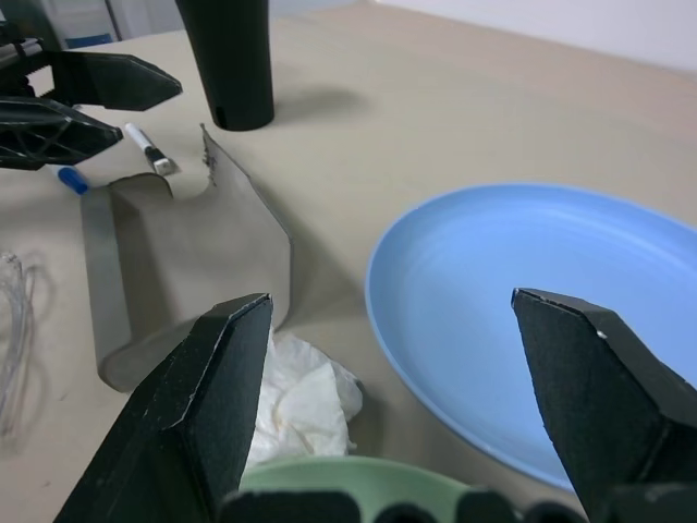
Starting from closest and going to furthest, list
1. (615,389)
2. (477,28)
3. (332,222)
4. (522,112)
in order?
(615,389), (332,222), (522,112), (477,28)

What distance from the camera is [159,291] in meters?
0.229

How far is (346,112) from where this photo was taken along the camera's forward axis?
41.8cm

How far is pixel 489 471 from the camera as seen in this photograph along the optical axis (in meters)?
0.159

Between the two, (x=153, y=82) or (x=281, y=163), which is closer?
(x=153, y=82)

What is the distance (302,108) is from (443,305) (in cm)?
28.6

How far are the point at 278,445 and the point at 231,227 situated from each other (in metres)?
0.164

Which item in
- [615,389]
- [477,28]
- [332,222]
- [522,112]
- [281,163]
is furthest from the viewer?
[477,28]

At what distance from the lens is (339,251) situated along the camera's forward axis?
25.7cm

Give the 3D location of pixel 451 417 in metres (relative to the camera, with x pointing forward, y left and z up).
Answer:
(0.148, -0.038, -0.055)

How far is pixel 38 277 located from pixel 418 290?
219mm

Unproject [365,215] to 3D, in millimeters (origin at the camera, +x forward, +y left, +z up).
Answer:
(285, -16, 30)

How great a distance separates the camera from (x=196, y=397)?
0.063 metres

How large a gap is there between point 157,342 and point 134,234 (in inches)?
4.55

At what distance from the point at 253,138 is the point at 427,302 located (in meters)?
0.238

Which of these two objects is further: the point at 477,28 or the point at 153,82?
the point at 477,28

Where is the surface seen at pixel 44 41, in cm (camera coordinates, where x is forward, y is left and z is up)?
(22.0, 15.5, 11.4)

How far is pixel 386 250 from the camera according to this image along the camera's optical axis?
8.61 inches

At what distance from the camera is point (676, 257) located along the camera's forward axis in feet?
0.770

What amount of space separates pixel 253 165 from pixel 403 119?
0.154 metres

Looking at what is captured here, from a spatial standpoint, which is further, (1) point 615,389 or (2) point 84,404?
(2) point 84,404

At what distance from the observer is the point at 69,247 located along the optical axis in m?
0.269

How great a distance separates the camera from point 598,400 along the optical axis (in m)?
0.071
